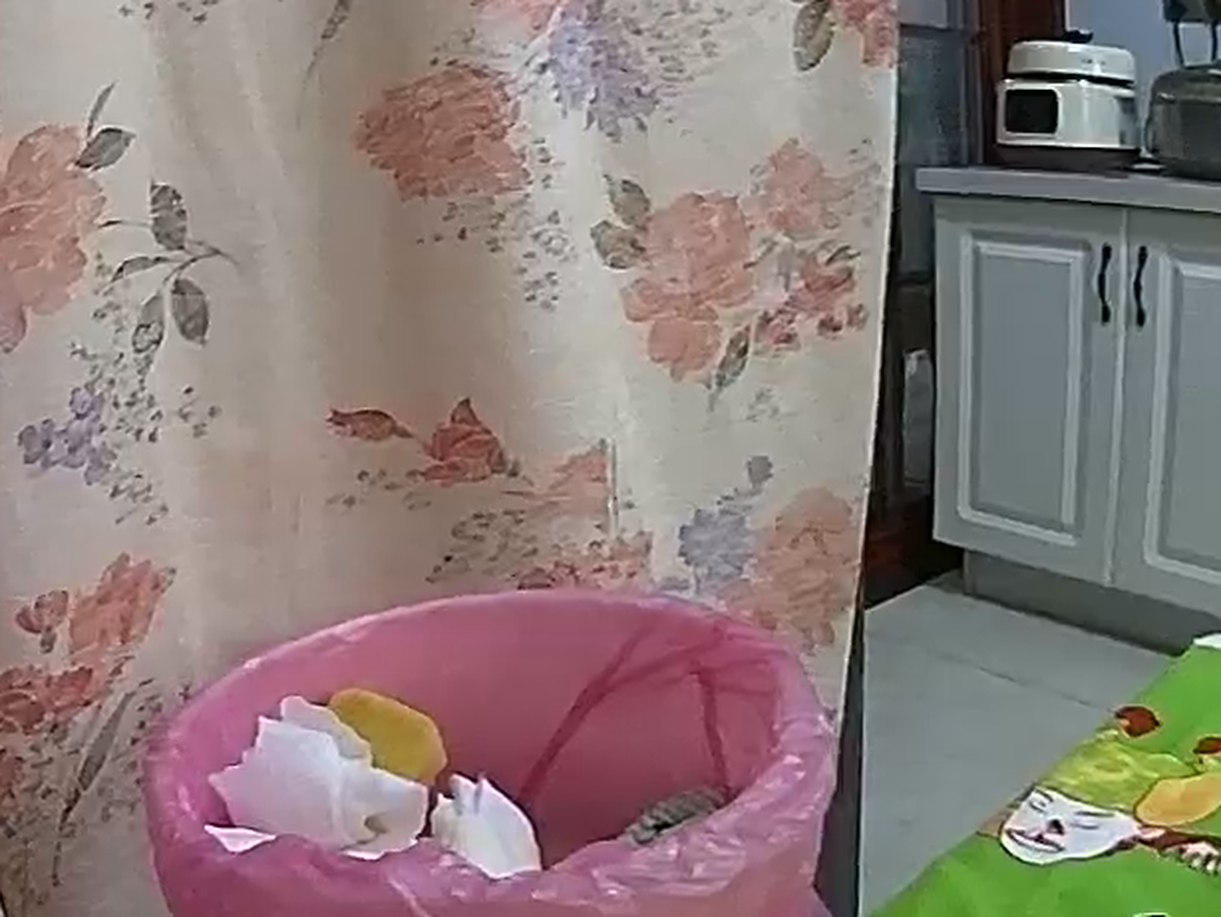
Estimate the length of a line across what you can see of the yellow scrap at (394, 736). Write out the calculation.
Actual size ≈ 5.7 cm
Edges: (322, 705), (447, 759)
Size in the image = √((447 − 322)² + (759 − 705)²) = 136 px
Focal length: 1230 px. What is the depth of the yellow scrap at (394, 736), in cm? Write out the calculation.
Depth = focal length × actual size / size in the image = 1230 × 5.7 / 136 = 51.6 cm
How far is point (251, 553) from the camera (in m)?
0.571
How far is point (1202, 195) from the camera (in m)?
1.653
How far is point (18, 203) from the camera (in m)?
0.417
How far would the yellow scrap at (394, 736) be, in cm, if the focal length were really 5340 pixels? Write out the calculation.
Depth = focal length × actual size / size in the image = 5340 × 5.7 / 136 = 223.8 cm
